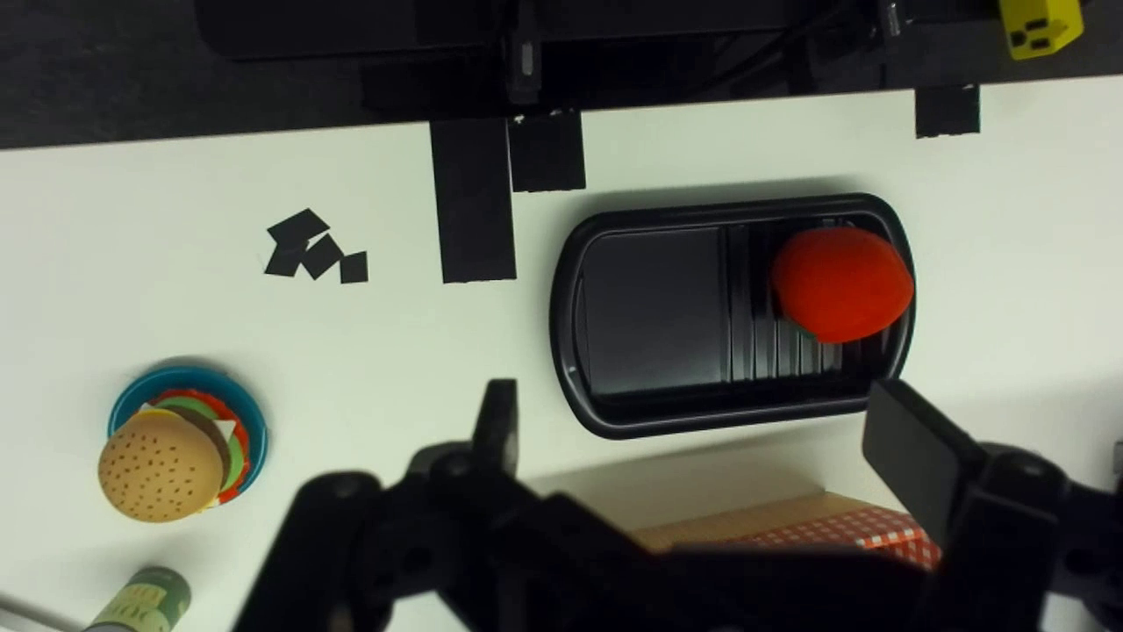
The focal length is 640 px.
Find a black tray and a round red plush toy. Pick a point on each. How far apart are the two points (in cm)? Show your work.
Black tray: pixel (654, 308), depth ≈ 46.0 cm
Round red plush toy: pixel (841, 284), depth ≈ 40.1 cm
Difference in the image plane ≈ 11.0 cm
Depth difference = 46.0 - 40.1 = 5.9 cm
Straight-line distance = √(difference in the image plane² + depth difference²) = √(11.0² + 5.9²) = 12.5 cm
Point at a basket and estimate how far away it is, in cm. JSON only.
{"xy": [811, 530], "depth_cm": 43.0}
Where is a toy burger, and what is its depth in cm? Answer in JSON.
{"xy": [163, 464], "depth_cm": 37.8}
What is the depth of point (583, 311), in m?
0.44
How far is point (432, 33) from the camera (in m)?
0.41
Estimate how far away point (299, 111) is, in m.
1.00
